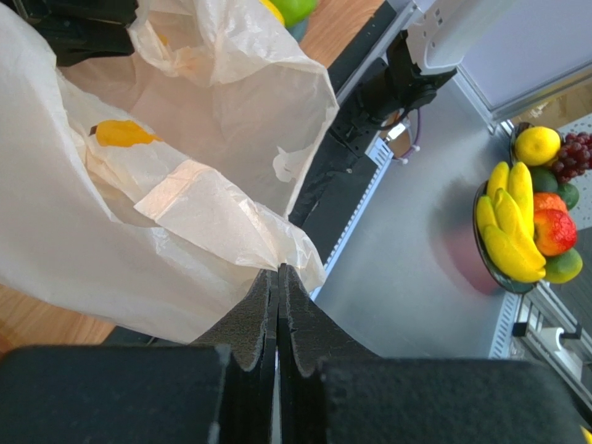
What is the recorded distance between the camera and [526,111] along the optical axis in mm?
821

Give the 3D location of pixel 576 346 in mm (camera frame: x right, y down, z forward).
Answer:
(558, 248, 808)

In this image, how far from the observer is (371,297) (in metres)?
0.547

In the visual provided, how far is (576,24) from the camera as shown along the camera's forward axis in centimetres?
68.9

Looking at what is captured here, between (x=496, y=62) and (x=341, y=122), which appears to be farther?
(x=496, y=62)

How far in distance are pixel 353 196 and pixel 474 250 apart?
283 mm

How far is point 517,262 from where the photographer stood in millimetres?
663

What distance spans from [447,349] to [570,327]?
372 mm

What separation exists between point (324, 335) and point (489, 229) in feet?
2.190

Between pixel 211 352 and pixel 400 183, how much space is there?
631 millimetres

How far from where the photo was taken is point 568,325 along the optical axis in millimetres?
805

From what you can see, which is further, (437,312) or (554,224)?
(554,224)

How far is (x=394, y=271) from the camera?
582mm

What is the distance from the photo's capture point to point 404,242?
1.998ft

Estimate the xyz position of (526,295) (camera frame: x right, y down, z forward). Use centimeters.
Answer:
(43.2, 13.8, 76.0)

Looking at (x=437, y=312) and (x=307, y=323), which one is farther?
(x=437, y=312)

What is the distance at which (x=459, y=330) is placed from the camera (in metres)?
0.637
